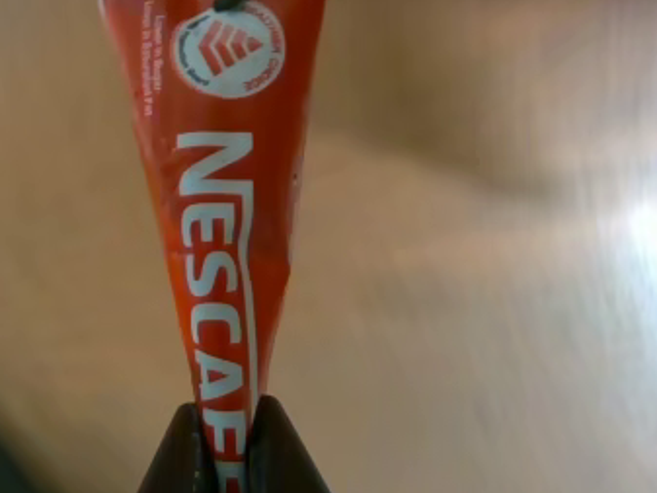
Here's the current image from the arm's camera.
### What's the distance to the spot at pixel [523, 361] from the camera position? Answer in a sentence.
The camera is separated from the spot at pixel [523, 361] by 16.7 cm.

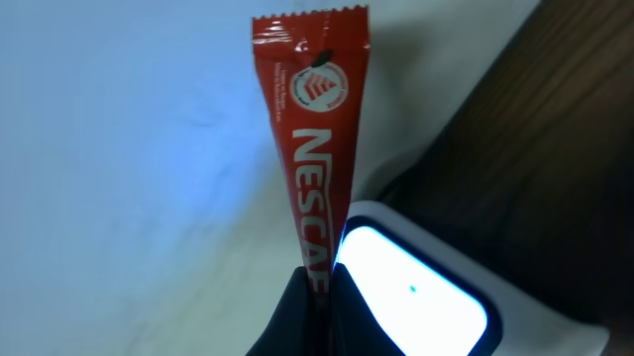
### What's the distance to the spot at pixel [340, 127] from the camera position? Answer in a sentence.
The camera is separated from the spot at pixel [340, 127] by 6.9 cm.

